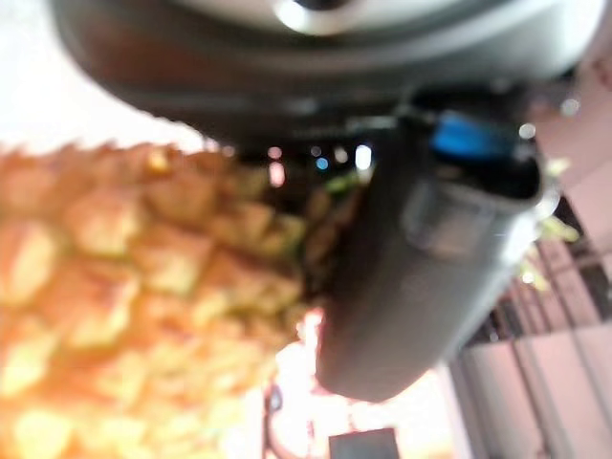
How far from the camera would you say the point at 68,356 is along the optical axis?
6.3cm

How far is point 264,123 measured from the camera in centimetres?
6.0

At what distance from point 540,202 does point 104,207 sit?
0.088 meters

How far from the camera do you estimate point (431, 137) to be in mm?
52

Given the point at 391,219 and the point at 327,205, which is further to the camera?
the point at 327,205

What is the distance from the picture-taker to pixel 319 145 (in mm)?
70

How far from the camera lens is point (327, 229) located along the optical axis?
0.077m

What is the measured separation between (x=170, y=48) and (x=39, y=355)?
67 mm

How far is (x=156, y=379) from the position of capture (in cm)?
7.0

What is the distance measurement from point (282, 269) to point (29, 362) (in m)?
0.056

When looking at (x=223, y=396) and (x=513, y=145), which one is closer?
(x=513, y=145)

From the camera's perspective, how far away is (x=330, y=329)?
0.242ft

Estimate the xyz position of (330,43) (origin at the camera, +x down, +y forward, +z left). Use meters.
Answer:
(-0.033, 0.049, -0.002)

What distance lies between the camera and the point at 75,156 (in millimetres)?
75

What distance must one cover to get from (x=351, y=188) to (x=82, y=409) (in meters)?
0.080

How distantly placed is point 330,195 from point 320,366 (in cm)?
4.6

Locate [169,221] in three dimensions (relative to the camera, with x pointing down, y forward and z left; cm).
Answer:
(-0.5, 7.0, 3.7)

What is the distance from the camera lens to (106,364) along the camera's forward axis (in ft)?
0.211

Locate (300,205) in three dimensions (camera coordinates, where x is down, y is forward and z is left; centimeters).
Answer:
(-1.0, 7.9, 0.6)

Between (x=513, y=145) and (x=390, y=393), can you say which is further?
(x=390, y=393)

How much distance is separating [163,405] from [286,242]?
0.165ft
